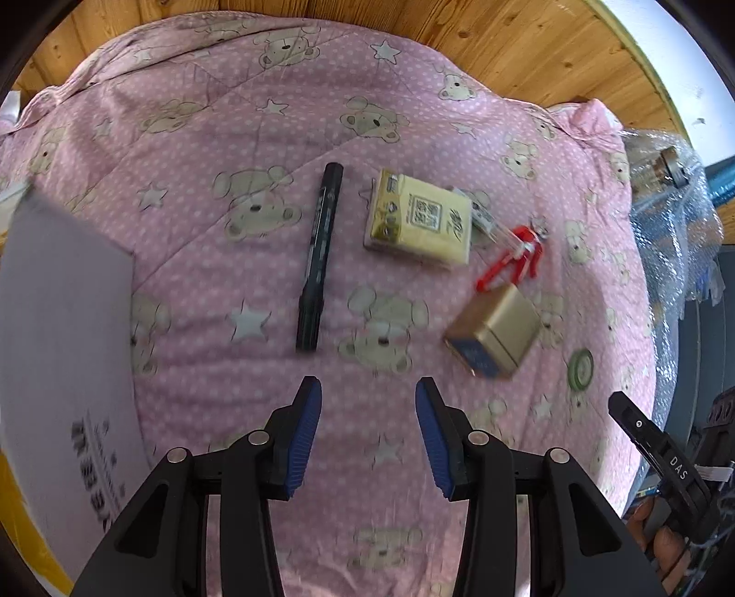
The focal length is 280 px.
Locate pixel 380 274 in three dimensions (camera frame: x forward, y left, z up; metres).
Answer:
(0.197, -0.009, 0.025)

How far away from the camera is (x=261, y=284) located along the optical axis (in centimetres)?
17.3

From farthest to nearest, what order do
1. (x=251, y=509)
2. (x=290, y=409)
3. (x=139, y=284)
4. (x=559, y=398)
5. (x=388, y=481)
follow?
(x=559, y=398)
(x=388, y=481)
(x=139, y=284)
(x=290, y=409)
(x=251, y=509)

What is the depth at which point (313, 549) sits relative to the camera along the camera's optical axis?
159mm

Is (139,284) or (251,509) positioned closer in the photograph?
(251,509)

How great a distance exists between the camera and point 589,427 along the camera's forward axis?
253 mm

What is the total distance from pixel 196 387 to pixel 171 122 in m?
0.216

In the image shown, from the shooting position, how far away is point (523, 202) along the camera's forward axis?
0.820ft

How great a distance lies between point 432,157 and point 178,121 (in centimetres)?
22.6

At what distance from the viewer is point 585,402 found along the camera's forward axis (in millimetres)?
252

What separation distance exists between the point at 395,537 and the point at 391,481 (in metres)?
0.061

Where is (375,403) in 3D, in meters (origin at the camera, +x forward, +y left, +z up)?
(0.186, -0.006, -0.064)

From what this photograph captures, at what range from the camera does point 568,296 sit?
253 mm

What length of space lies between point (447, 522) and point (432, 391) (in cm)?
18.2

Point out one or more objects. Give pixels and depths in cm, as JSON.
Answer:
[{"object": "black marker", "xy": [318, 257], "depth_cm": 17.6}, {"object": "pink bear-print quilt", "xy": [257, 114], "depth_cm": 17.8}]

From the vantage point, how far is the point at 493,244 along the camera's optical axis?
23.1 cm

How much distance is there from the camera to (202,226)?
0.165m

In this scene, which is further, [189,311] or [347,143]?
[347,143]
